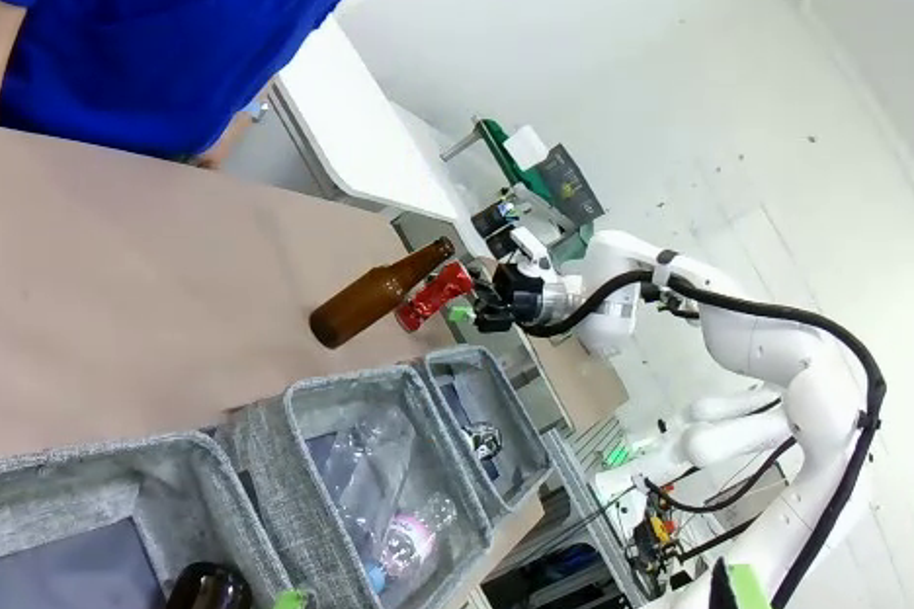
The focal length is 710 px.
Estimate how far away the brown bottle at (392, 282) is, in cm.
84.0
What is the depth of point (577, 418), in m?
2.015
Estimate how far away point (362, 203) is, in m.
1.358
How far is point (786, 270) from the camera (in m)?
2.930
